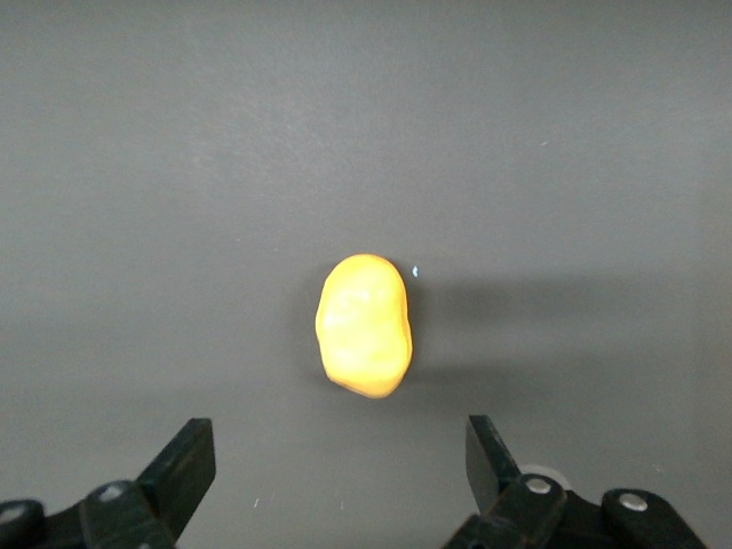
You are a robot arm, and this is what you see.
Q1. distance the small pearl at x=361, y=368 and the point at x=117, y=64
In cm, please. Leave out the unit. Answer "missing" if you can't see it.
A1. missing

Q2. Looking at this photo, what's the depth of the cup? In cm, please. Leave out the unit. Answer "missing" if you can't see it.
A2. missing

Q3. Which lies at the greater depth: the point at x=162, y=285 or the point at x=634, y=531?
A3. point at x=162, y=285

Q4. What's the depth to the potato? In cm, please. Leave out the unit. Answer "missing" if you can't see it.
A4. 27.2

